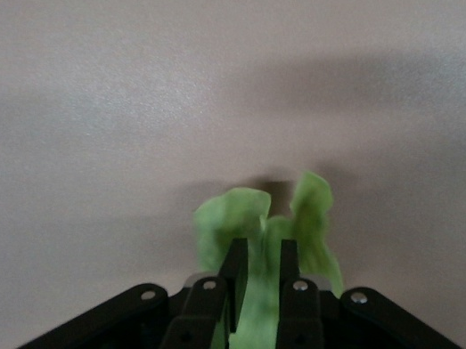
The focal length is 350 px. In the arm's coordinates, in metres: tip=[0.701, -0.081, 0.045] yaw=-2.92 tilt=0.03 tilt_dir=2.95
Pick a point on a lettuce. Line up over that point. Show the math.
Lettuce: at (235, 215)
Spot straight below the gripper: (263, 267)
Offset right in the image ≈ -0.013 m
Offset up in the image ≈ 0.024 m
Image right, in the arm's axes = (cos(yaw), sin(yaw)) = (cos(-2.92), sin(-2.92)) = (-0.976, -0.220)
Image up, in the arm's axes = (-sin(yaw), cos(yaw)) = (0.220, -0.976)
Move = offset right × image right + offset up × image up = -0.013 × (-0.976, -0.220) + 0.024 × (0.220, -0.976) = (0.018, -0.021) m
New position = tip + move = (0.701, -0.081) + (0.018, -0.021) = (0.719, -0.102) m
Distance to move = √(0.018² + (-0.021)²) = 0.028 m
Already lined up (within 0.02 m)? 0.028 ≥ 0.02, so no
